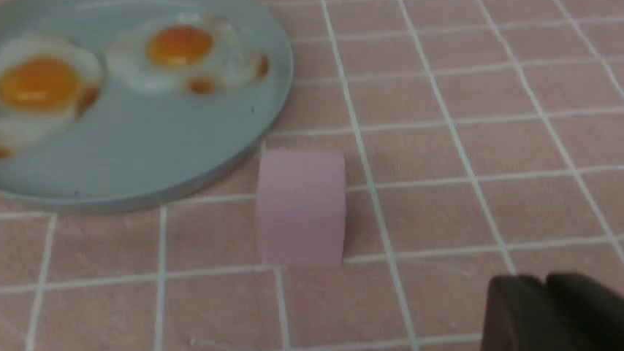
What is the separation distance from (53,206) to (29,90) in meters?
0.087

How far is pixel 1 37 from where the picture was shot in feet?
1.190

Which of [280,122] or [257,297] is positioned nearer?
[257,297]

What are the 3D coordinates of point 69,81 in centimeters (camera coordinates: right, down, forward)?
(-12.7, -4.9, 33.9)

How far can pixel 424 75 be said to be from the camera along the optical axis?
1.191ft

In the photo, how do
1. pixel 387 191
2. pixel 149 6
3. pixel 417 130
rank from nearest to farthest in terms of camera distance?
pixel 387 191 < pixel 417 130 < pixel 149 6

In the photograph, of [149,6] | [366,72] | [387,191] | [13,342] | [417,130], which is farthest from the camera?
[149,6]

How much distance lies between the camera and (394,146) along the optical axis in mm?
324

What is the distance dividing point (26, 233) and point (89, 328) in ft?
0.192

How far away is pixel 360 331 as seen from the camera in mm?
254

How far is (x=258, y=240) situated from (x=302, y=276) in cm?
2.6

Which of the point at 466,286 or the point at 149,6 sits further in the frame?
the point at 149,6

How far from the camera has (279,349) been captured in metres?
0.247

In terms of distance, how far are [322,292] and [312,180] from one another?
4.5cm

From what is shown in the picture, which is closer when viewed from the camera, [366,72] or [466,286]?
[466,286]

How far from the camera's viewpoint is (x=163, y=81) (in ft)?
1.125

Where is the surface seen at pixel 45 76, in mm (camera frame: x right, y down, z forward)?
(-139, -51, 338)

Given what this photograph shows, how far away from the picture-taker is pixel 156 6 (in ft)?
1.287

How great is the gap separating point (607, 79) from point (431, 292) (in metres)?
0.175

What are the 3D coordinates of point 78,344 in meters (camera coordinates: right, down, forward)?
(-0.088, 0.063, 0.246)

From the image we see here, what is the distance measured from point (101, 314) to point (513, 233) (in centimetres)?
17.4

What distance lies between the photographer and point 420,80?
36.0 cm

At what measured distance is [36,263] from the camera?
0.888ft
